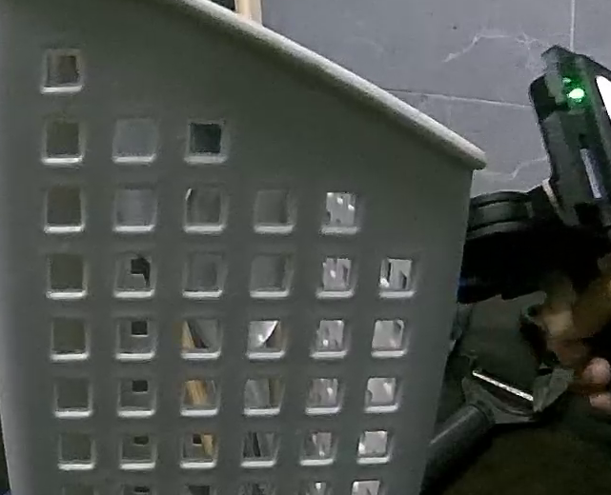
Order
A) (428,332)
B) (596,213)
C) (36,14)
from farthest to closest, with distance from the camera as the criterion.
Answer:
(596,213)
(428,332)
(36,14)

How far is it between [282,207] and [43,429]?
0.047m

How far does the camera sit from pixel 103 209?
0.090 meters

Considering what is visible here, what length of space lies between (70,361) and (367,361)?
43 millimetres

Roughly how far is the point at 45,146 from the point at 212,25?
26mm

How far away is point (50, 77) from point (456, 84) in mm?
561

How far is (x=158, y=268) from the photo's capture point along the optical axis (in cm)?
9.4

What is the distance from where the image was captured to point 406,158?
98mm

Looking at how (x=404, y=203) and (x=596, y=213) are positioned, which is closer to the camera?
(x=404, y=203)

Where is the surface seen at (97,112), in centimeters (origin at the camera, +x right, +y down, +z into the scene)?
(-2.6, -1.7, 8.6)

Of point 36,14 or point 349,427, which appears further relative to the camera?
point 349,427

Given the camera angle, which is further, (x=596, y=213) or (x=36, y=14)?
(x=596, y=213)

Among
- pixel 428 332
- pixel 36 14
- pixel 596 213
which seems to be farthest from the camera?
pixel 596 213

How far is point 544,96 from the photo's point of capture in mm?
299

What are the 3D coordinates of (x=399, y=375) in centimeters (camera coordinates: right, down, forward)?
(1.4, 1.9, 10.6)

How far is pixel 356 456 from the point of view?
0.108 meters

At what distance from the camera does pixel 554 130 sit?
0.293 meters

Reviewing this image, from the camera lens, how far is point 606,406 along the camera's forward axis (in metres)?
0.304

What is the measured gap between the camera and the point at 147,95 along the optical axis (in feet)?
0.285

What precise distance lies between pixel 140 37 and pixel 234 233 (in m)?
0.029

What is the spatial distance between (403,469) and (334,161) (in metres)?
0.051

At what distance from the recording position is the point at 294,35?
750 millimetres

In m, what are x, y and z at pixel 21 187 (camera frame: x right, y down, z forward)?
(-0.036, -0.008, 0.087)
